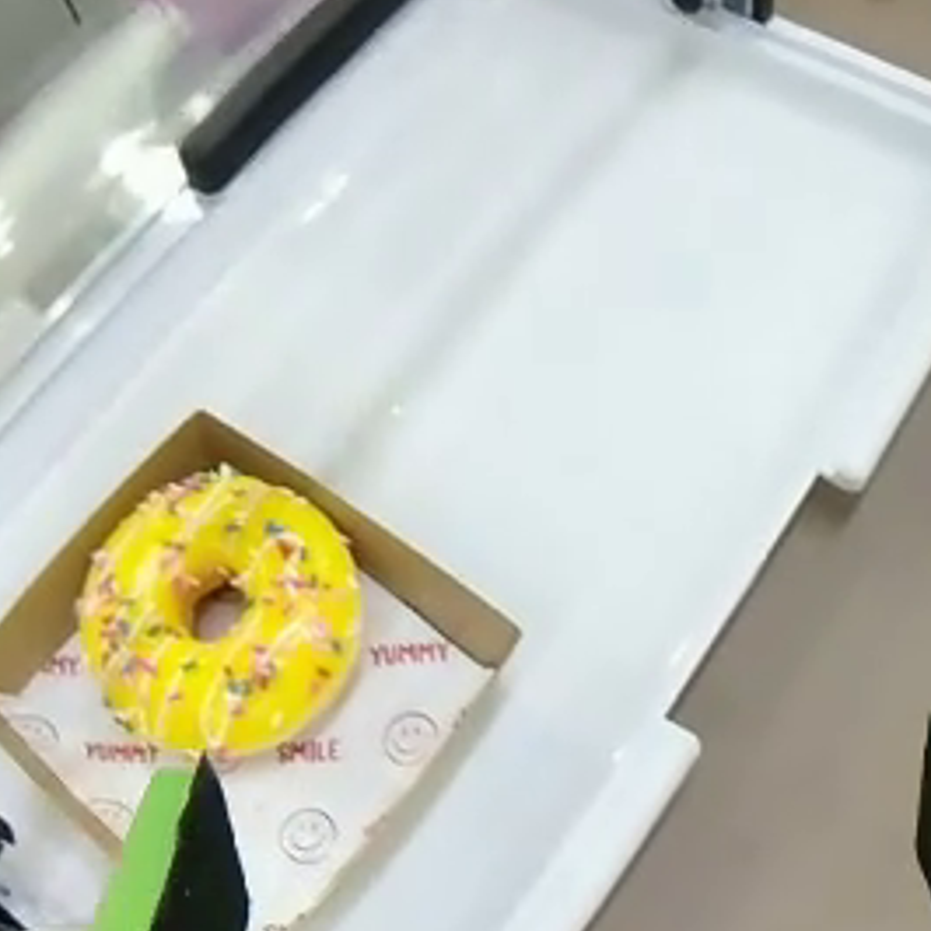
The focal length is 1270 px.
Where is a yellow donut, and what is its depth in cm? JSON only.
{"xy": [236, 694], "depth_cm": 37.4}
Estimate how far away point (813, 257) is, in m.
0.477
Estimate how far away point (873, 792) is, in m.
0.381
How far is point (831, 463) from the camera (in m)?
0.413
